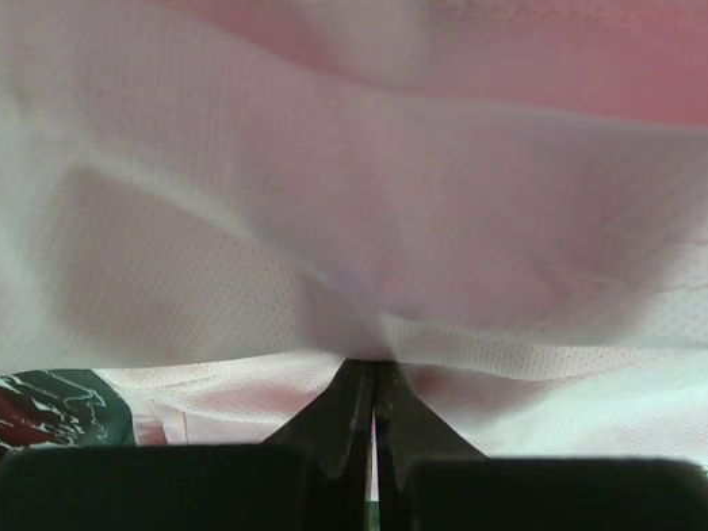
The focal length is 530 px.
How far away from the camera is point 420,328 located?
12.1cm

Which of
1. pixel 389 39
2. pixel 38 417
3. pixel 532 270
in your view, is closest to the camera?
pixel 389 39

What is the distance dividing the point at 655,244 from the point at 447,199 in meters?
0.042

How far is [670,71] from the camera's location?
3.18 inches

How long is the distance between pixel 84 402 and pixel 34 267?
0.351 feet

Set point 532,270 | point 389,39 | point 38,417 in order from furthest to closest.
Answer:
point 38,417 > point 532,270 > point 389,39

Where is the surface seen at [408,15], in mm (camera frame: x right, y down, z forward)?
(8, -38, 80)

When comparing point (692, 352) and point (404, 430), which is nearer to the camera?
point (404, 430)

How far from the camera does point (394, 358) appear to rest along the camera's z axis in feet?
0.427

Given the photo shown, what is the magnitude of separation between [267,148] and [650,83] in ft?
0.212

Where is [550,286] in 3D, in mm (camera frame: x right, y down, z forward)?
(42, 4, 109)

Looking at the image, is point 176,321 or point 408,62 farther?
point 176,321

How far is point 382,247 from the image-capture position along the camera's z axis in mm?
109

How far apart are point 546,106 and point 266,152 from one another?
0.049 m

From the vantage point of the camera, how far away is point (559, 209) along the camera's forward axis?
100mm

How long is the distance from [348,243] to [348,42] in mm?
38

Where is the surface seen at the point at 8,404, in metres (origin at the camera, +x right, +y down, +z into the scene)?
(-0.139, 0.056, 0.216)

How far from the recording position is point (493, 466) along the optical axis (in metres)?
0.034

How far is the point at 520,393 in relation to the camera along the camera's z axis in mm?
146

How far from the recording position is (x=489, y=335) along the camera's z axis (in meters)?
0.120

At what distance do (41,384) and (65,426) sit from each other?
0.041 meters

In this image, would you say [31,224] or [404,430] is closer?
[404,430]

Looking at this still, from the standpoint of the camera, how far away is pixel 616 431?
0.160m
